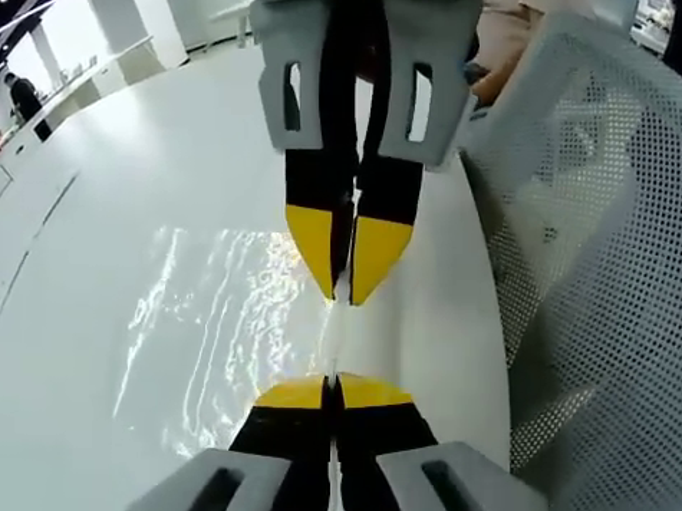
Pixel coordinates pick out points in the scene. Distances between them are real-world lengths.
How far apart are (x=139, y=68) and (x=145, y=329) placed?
412.9cm

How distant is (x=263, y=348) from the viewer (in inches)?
6.88

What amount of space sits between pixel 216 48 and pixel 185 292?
481.6 centimetres

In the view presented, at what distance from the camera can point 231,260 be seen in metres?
0.217

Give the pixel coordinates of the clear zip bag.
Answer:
(216, 319)

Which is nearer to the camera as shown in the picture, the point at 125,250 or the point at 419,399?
the point at 419,399

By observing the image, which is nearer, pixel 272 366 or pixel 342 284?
pixel 342 284

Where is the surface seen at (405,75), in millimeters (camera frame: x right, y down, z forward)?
(22, -59, 86)

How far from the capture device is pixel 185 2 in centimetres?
289.8

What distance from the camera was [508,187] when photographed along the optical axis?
202 millimetres

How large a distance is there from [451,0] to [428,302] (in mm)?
157

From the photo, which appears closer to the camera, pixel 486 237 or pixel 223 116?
pixel 486 237

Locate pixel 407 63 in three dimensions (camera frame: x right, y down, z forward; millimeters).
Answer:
(22, -62, 83)

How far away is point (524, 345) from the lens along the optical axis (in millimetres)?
153

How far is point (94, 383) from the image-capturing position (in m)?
0.163

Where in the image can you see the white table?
(46, 389)

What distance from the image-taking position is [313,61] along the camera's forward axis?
0.093 metres

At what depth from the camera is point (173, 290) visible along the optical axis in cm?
20.6

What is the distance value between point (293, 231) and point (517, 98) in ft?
0.658
